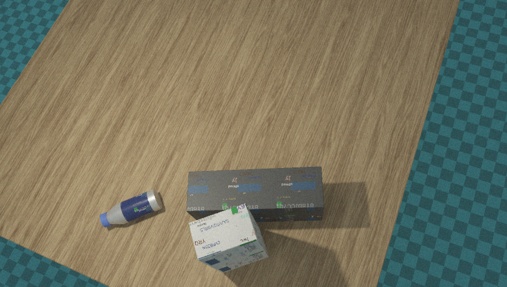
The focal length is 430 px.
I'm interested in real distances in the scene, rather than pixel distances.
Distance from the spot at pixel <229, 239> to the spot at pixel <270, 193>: 6.0 in
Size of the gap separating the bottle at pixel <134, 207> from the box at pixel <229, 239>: 5.4 in
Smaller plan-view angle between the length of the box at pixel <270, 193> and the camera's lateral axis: 0°
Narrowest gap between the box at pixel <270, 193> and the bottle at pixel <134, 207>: 3.3 in
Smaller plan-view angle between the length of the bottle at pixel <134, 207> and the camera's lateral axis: 21°
